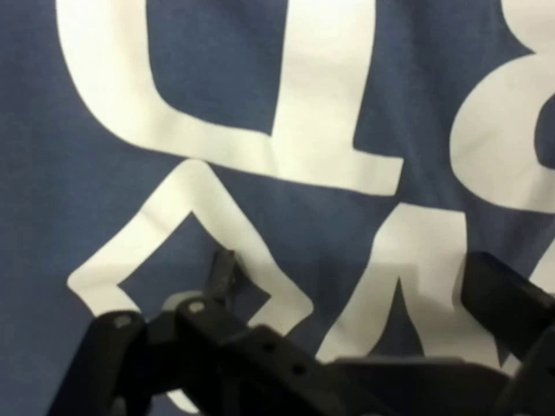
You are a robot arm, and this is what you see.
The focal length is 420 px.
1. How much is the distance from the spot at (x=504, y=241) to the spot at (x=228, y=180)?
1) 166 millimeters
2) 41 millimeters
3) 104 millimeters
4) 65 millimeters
3) 104 millimeters
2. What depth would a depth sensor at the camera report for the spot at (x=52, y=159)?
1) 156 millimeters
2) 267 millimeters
1) 156 millimeters
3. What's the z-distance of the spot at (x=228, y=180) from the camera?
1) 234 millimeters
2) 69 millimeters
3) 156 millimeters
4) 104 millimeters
3) 156 millimeters
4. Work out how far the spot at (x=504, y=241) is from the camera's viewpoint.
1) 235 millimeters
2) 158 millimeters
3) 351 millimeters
2) 158 millimeters
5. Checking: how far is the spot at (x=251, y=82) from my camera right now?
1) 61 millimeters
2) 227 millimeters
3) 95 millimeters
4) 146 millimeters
4) 146 millimeters
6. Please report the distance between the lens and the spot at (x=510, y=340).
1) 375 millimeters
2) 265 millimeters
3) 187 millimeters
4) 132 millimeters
4) 132 millimeters
